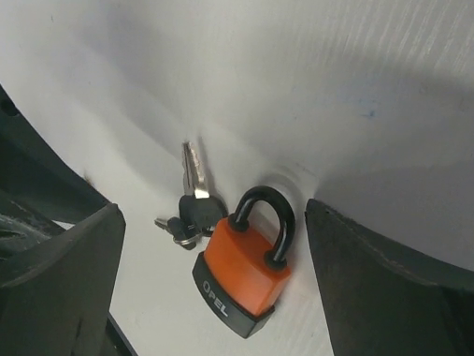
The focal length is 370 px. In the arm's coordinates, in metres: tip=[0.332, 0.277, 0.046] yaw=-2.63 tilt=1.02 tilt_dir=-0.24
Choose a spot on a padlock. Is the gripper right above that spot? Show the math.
Padlock: pixel (240, 274)
Where the gripper would land: (254, 196)
Offset right in the picture ≈ 0.001 m
Offset up in the picture ≈ -0.036 m
Picture right, in the arm's axes = (cos(yaw), sin(yaw)) = (cos(-2.63), sin(-2.63)) = (-0.872, -0.490)
Picture up, in the arm's axes = (-sin(yaw), cos(yaw)) = (0.490, -0.872)
Move = offset right * picture right + offset up * picture up = 0.001 * (-0.872, -0.490) + (-0.036) * (0.490, -0.872) = (-0.019, 0.031) m
Goal = tip + move = (0.332, 0.277) + (-0.019, 0.031) = (0.313, 0.308) m
Distance to move = sqrt((-0.019)^2 + 0.031^2) = 0.036 m
Lined up (within 0.02 m)? 0.036 >= 0.02, so no
